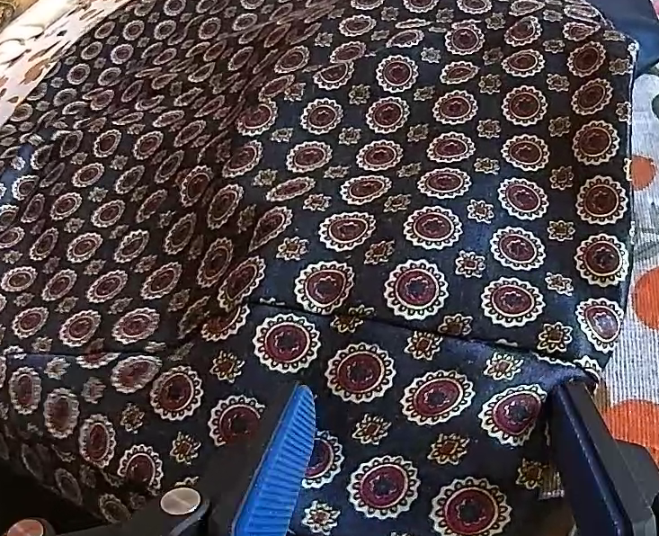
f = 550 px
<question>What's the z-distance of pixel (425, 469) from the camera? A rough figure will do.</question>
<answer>10 cm.</answer>
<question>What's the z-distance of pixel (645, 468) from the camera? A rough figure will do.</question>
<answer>7 cm.</answer>
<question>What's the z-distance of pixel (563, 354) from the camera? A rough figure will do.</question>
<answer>11 cm.</answer>
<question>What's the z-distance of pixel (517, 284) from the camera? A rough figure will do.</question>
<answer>12 cm.</answer>
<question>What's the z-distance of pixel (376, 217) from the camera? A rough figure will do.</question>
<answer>14 cm.</answer>
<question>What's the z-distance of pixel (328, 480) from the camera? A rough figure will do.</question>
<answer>11 cm.</answer>
